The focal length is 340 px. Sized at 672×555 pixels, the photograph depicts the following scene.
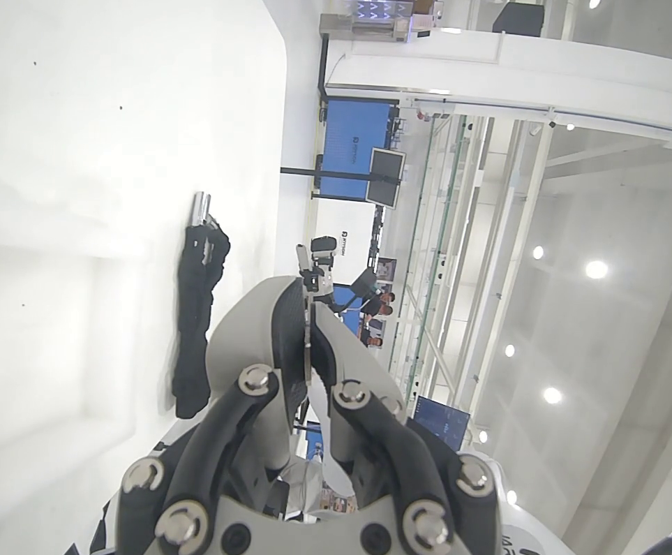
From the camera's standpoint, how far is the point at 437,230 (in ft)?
19.32

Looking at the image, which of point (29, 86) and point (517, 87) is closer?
point (29, 86)

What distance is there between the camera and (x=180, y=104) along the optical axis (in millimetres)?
351

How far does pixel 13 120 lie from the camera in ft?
0.57

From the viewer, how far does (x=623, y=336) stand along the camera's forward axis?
157.20 inches

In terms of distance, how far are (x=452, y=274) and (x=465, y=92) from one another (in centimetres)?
301.9

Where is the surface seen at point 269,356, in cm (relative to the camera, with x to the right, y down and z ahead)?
(-2.0, 2.4, 10.1)

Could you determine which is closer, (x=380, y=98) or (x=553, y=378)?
(x=380, y=98)

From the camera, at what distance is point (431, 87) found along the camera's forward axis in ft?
12.22

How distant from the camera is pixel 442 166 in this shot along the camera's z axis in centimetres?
554.3

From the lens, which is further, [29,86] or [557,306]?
[557,306]

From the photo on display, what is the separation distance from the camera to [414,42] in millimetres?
3700

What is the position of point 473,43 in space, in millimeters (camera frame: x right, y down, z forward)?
(1400, -2390, 3586)

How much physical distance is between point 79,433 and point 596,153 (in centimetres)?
557.6

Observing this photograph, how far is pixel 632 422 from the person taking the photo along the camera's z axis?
12.828 ft

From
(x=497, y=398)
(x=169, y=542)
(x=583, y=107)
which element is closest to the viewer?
(x=169, y=542)

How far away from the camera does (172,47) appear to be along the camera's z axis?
1.061 ft

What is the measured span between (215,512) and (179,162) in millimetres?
380

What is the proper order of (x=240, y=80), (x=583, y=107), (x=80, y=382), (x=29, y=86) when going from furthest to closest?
(x=583, y=107) → (x=240, y=80) → (x=80, y=382) → (x=29, y=86)

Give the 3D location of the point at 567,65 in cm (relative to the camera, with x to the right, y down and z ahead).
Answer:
(226.0, -207.0, 341.8)

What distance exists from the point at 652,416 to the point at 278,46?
5.32 meters

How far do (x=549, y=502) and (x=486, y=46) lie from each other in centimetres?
582.4

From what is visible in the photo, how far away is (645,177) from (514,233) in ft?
5.22
